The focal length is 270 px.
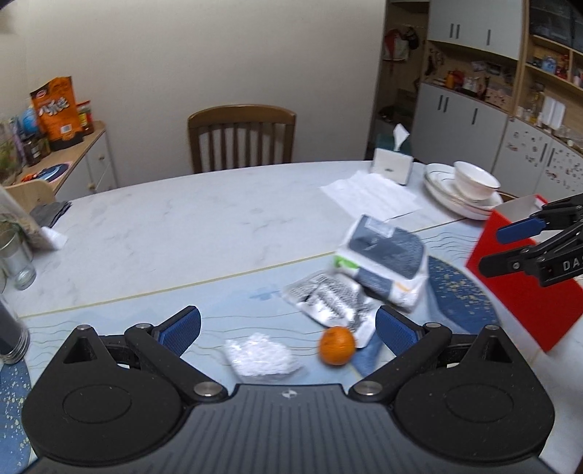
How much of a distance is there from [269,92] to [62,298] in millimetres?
1108

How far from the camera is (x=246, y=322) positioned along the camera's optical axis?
0.916 feet

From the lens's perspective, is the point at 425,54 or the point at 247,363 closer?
the point at 247,363

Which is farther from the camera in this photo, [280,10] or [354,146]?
[354,146]

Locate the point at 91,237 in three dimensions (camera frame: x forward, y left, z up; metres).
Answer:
(0.368, 0.328, 0.010)

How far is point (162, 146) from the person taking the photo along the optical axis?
103.2 cm

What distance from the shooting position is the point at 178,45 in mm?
798

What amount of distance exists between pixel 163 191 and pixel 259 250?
10.09 inches

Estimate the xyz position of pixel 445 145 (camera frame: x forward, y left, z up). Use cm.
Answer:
(208.0, -143.2, 88.7)

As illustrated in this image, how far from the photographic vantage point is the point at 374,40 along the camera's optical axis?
1.039m

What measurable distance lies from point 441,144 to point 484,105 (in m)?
0.608

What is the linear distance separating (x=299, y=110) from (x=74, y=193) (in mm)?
1001

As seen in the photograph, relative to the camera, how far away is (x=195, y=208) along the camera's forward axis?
1.466ft

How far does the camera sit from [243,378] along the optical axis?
8.97 inches

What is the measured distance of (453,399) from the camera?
0.048 metres

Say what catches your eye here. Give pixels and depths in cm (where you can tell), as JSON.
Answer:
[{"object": "silver foil pouch", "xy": [330, 301], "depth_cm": 29.1}, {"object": "red box", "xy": [528, 303]}, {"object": "large grey-and-white bag", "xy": [384, 264], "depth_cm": 31.1}, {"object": "small white plastic packet", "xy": [261, 358], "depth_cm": 22.1}]

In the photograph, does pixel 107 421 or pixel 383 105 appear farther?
pixel 383 105

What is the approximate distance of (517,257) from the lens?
0.152m
